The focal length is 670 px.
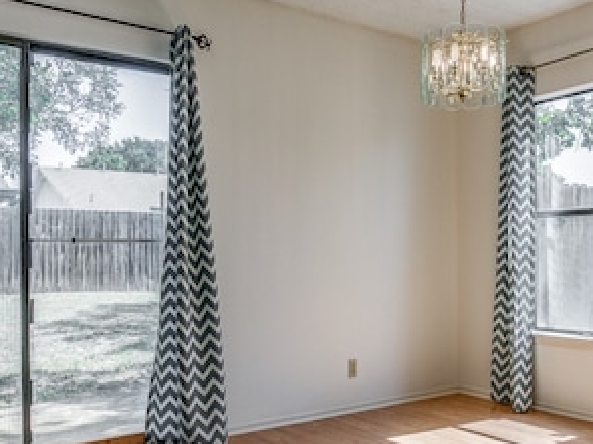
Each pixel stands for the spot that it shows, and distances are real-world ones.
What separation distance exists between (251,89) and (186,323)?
167 centimetres

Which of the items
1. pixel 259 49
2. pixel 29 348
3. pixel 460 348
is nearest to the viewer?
pixel 29 348

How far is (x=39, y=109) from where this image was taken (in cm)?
402

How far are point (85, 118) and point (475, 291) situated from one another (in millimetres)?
3251

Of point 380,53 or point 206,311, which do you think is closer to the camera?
point 206,311

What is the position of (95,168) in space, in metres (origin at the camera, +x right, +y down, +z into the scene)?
(-1.18, -0.31, 4.15)

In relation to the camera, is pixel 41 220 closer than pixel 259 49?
Yes

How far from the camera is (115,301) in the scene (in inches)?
164

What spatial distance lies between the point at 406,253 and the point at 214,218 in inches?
66.7

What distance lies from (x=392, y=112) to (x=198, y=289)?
2230 millimetres

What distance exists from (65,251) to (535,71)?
356 cm

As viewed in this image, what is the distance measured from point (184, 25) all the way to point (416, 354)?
3.03 meters

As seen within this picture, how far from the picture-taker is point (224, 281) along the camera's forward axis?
449 cm

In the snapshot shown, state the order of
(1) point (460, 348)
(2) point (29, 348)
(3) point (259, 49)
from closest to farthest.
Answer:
(2) point (29, 348), (3) point (259, 49), (1) point (460, 348)

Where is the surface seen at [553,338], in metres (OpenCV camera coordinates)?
(1.91, 0.86, 4.78)

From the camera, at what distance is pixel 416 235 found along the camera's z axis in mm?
5433

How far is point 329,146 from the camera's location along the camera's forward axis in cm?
502

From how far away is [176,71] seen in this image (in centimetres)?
430

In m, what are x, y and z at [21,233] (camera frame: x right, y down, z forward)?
(-1.51, 0.07, 3.89)

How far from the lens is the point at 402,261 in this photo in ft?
17.5

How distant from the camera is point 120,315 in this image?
419 cm

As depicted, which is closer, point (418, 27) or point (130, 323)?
point (130, 323)

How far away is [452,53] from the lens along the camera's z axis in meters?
3.15
